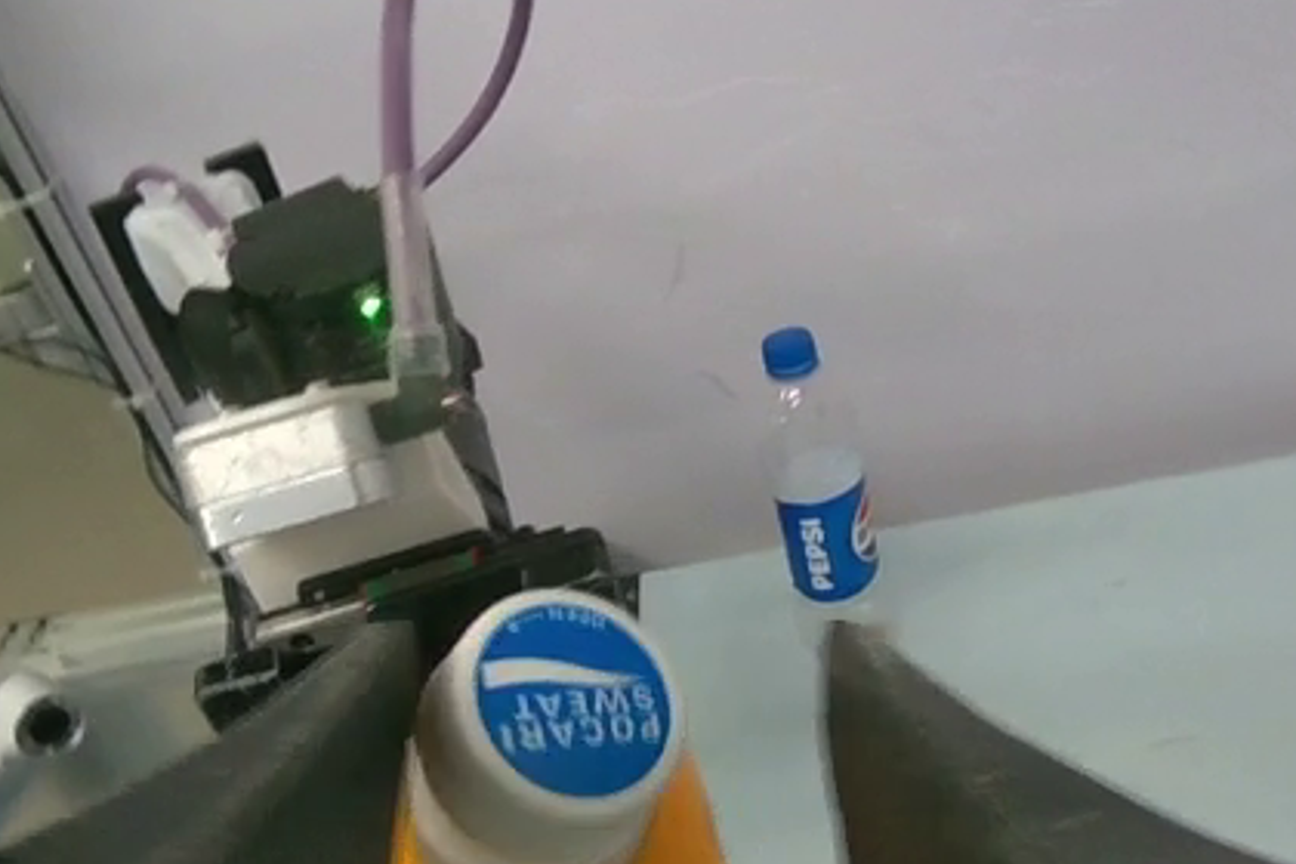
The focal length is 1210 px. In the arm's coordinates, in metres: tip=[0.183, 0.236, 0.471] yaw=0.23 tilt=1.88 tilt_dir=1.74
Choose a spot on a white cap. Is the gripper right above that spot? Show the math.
White cap: at (547, 726)
Where the gripper would land: (642, 729)
Offset right in the picture: about -0.011 m
Offset up in the picture: about -0.003 m
Picture right, in the arm's axes = (cos(yaw), sin(yaw)) = (cos(0.23), sin(0.23)) = (0.974, 0.228)
Picture up, in the arm's axes = (-sin(yaw), cos(yaw)) = (-0.228, 0.974)
Move = offset right * picture right + offset up * picture up = -0.011 * (0.974, 0.228) + (-0.003) * (-0.228, 0.974) = (-0.010, -0.005) m
Goal = tip + move = (0.183, 0.236) + (-0.010, -0.005) = (0.173, 0.231) m
Length of the move = sqrt((-0.010)^2 + (-0.005)^2) = 0.011 m
Lined up (within 0.02 m)? 0.011 < 0.02, so yes
